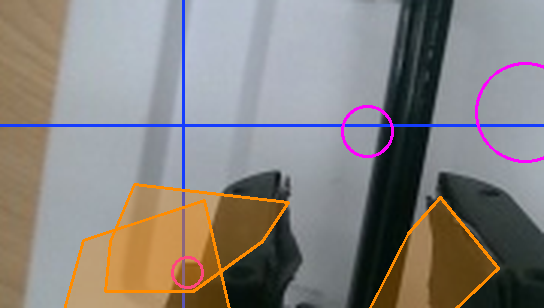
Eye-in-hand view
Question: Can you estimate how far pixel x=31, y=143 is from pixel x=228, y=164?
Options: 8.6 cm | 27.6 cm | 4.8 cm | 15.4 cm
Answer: 8.6 cm

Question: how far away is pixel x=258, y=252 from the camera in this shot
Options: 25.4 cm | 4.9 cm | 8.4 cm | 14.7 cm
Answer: 8.4 cm

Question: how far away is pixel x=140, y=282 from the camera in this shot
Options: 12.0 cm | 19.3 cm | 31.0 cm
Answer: 19.3 cm

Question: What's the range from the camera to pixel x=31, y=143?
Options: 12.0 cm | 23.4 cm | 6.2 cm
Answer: 23.4 cm

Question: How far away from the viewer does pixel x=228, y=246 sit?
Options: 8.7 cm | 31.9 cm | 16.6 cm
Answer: 8.7 cm

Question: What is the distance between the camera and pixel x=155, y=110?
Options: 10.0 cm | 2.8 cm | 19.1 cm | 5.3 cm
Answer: 19.1 cm

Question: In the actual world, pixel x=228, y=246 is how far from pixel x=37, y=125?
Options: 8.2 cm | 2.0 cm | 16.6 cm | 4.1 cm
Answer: 16.6 cm

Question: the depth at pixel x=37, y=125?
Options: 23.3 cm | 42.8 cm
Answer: 23.3 cm

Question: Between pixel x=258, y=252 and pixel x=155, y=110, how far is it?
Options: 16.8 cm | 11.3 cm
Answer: 11.3 cm

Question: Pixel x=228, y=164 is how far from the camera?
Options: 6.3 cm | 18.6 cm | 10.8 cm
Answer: 18.6 cm

